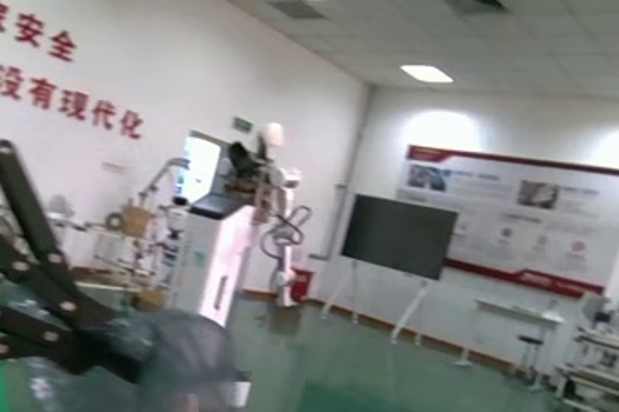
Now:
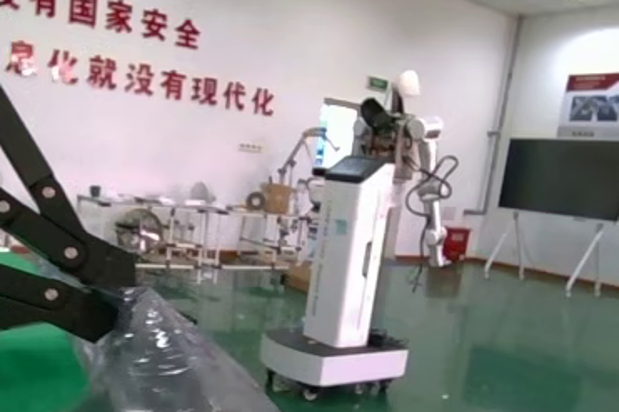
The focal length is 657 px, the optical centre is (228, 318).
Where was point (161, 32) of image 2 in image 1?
[35, 38]
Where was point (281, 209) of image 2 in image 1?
[138, 232]
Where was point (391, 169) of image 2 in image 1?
[250, 211]
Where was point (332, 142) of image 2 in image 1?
[194, 174]
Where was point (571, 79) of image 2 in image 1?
[411, 148]
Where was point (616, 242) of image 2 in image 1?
[436, 299]
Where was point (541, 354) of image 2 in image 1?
[366, 394]
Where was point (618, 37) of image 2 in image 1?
[451, 120]
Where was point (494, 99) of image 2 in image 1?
[345, 156]
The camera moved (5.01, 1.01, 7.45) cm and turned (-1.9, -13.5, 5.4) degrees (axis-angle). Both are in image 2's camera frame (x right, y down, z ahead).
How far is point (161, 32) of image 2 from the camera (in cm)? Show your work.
Same point in image 1: (35, 38)
Lens distortion: small
Corrected for the turn = (35, 38) rotated by (1.9, 13.5, -5.4) degrees = (168, 37)
Disparity in x = 168 - 161 = 7 px, too small to triangulate
Depth by eye ≈ 570.5 cm
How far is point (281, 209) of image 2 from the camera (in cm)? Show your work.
Same point in image 1: (138, 232)
Lens distortion: small
Corrected for the turn = (138, 232) rotated by (1.9, 13.5, -5.4) degrees = (285, 212)
Disparity in x = 285 - 281 = 4 px, too small to triangulate
Depth by eye ≈ 598.8 cm
